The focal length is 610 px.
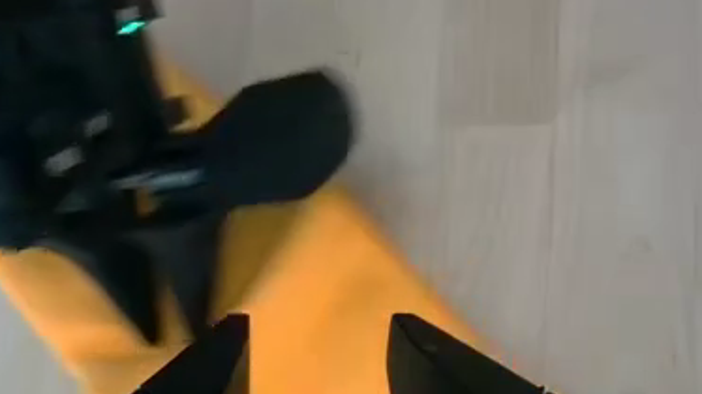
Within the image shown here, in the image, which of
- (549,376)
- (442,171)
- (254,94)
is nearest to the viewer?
(254,94)

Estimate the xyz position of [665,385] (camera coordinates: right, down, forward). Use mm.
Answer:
(108, 66, 223)

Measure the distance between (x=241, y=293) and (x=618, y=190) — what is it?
0.509 feet

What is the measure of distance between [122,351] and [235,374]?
214mm

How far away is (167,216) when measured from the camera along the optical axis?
21.9cm

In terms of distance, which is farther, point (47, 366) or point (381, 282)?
point (47, 366)

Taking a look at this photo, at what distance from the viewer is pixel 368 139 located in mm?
276

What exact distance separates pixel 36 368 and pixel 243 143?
18.8cm

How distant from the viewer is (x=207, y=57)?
312 mm

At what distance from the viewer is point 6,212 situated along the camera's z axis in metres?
0.174

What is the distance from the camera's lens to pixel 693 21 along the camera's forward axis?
25.6 centimetres

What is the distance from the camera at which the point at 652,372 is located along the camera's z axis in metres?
0.225

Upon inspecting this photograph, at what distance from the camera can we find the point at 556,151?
0.255 meters

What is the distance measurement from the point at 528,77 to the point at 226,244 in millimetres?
145

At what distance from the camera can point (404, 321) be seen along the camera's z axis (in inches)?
4.08

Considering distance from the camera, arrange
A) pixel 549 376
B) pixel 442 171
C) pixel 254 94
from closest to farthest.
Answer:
pixel 254 94, pixel 549 376, pixel 442 171

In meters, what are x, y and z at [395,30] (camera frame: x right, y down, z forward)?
(0.018, -0.075, 0.288)

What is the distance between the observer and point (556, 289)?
0.787 ft

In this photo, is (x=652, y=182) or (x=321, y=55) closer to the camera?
(x=652, y=182)

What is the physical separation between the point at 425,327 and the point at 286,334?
0.159 m

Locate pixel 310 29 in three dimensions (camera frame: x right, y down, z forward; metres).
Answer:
(-0.021, -0.080, 0.300)

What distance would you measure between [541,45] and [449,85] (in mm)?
39
